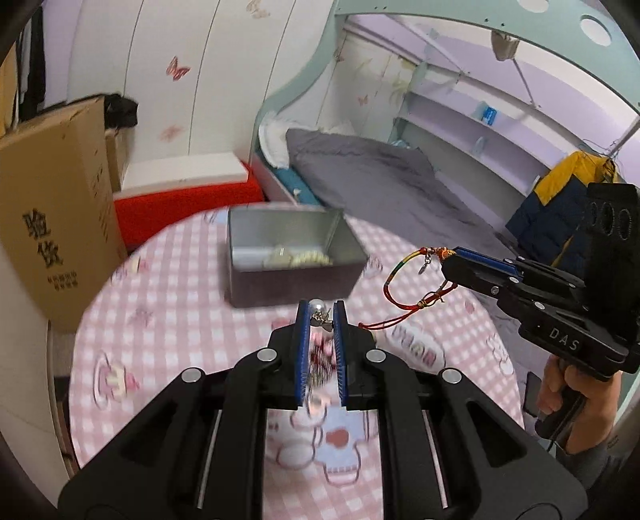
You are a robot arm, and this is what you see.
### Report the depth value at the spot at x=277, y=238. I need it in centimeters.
The depth is 31.5 centimetres.

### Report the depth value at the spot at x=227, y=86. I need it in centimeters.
The depth is 102.6 centimetres.

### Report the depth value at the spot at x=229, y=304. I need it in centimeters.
The depth is 24.5 centimetres.

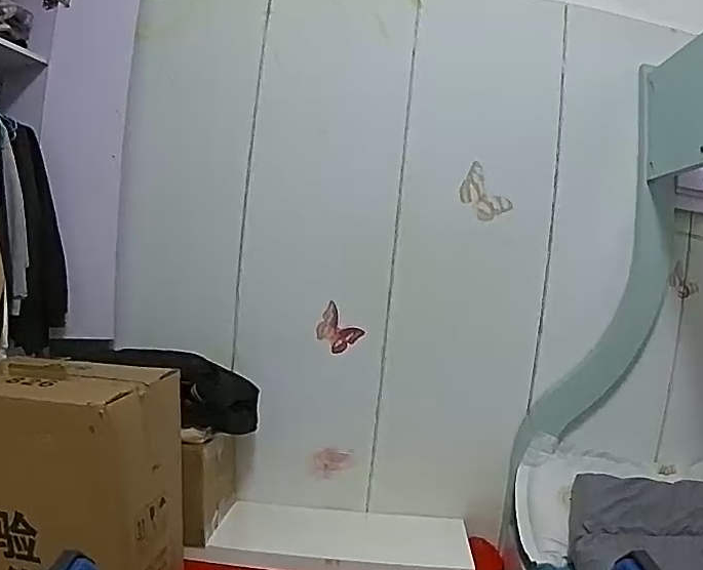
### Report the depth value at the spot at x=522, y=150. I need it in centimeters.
The depth is 157.2 centimetres.

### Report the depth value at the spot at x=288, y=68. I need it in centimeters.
The depth is 161.4 centimetres.

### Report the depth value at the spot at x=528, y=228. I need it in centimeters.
The depth is 157.8 centimetres.

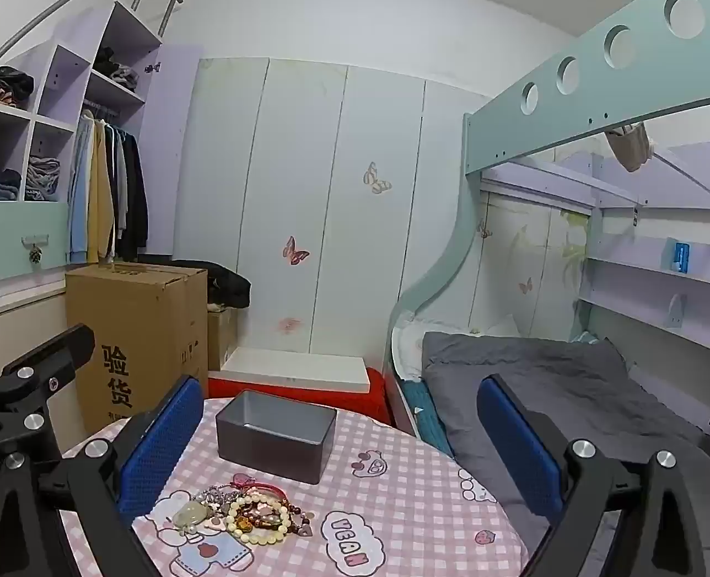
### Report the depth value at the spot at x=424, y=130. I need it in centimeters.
The depth is 150.5 centimetres.

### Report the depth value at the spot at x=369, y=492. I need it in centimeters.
The depth is 37.3 centimetres.

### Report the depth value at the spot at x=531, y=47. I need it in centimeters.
The depth is 147.0 centimetres.

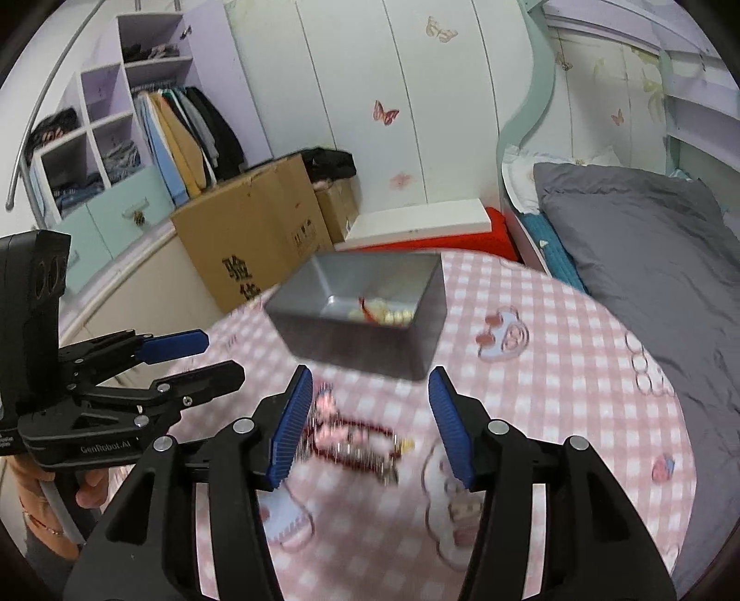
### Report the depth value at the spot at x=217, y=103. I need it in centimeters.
The depth is 104.7 centimetres.

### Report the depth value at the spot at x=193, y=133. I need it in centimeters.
The depth is 91.7 centimetres.

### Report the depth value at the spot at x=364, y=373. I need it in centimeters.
The depth is 24.3 centimetres.

